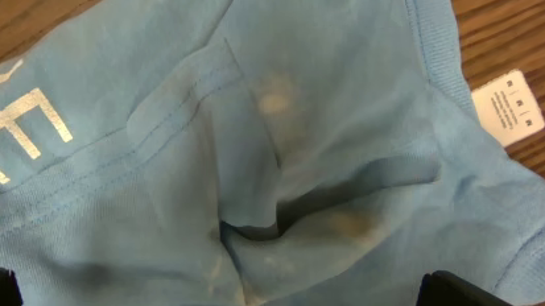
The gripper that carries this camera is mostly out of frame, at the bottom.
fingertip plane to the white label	8.9 cm
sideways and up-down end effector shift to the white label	right by 11.4 cm / up by 1.4 cm
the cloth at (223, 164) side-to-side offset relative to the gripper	right by 0.2 cm
